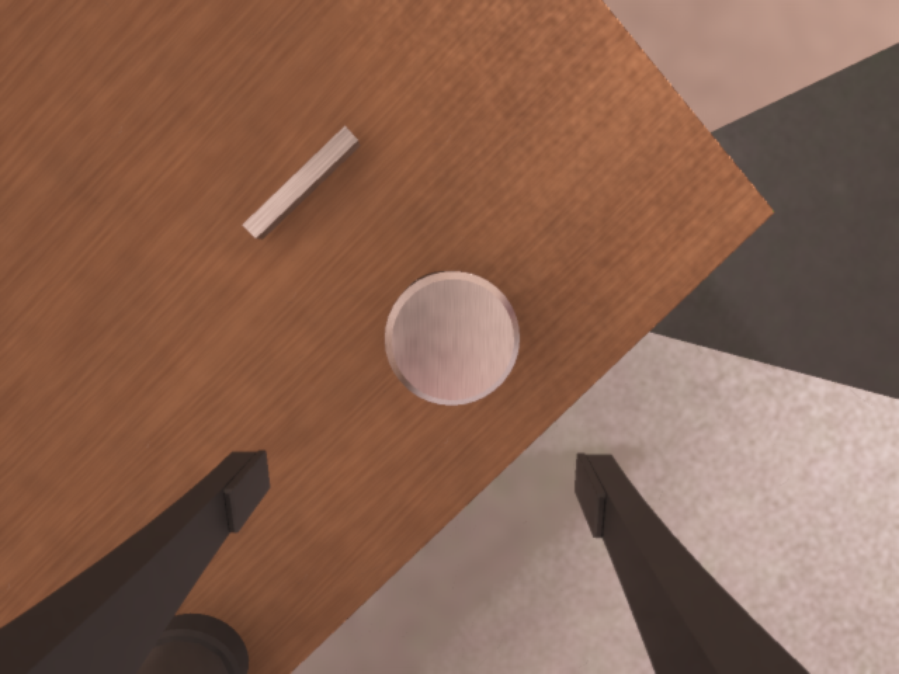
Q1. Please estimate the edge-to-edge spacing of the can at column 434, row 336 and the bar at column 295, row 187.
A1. Approximately 97 mm

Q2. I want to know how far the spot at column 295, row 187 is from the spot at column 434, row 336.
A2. Approximately 163 mm

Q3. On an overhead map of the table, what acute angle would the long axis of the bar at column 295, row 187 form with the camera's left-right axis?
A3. Approximately 43°

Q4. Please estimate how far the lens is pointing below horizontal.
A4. Approximately 81°

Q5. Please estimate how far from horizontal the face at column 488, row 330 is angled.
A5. Approximately 0°

